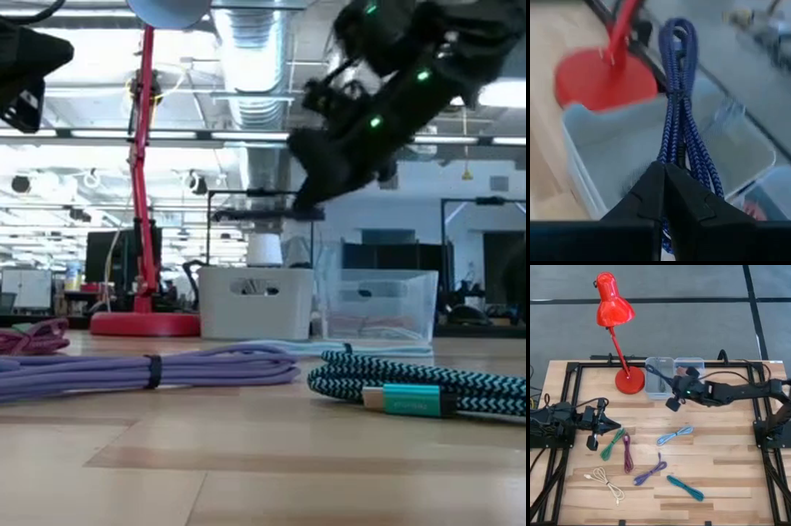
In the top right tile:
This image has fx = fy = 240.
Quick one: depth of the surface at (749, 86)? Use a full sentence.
In this image, the depth of the surface at (749, 86) is roughly 89.7 in.

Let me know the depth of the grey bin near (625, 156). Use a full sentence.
From the lens, the grey bin near (625, 156) is about 11.2 in away.

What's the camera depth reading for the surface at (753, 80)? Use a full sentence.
The distance between the lens and the surface at (753, 80) is 93.5 in.

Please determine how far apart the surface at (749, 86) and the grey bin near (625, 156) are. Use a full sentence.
distance from the surface at (749, 86) to the grey bin near (625, 156) is roughly 87.2 in

